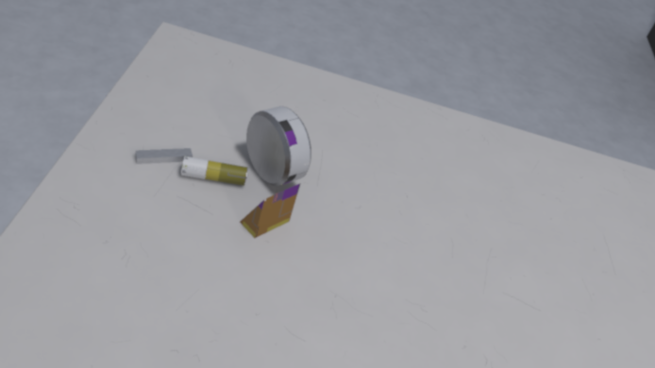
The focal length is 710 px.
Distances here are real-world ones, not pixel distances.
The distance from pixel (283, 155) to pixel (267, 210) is 7 centimetres.
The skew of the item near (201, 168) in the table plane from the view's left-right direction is 0°.
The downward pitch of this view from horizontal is 42°.
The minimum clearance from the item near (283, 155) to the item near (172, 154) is 6 centimetres.
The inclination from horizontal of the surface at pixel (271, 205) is 90°.
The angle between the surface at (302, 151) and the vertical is 31°.
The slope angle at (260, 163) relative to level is 90°.
